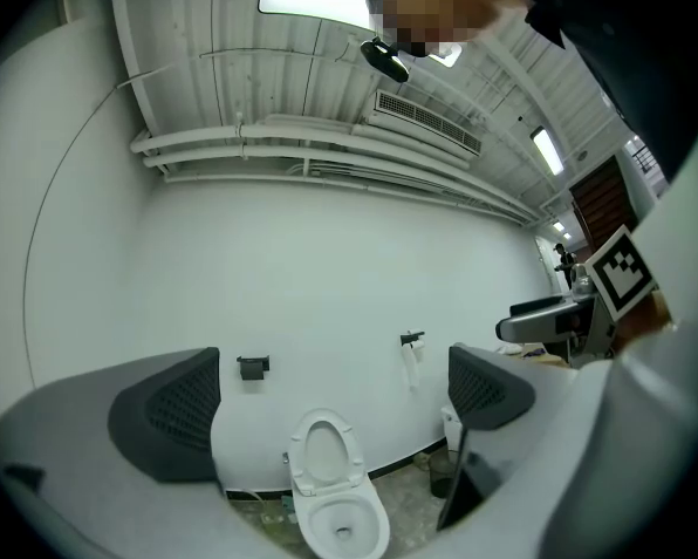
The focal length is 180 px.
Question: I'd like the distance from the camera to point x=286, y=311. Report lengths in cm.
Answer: Roughly 110.4 cm.

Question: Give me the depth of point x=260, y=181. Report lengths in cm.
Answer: Roughly 132.1 cm.

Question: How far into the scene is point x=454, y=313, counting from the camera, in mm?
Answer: Roughly 1532 mm.

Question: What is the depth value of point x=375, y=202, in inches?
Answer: Roughly 64.1 in.

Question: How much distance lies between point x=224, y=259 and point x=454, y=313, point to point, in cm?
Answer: Roughly 198.9 cm.

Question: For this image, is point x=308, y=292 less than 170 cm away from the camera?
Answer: Yes.

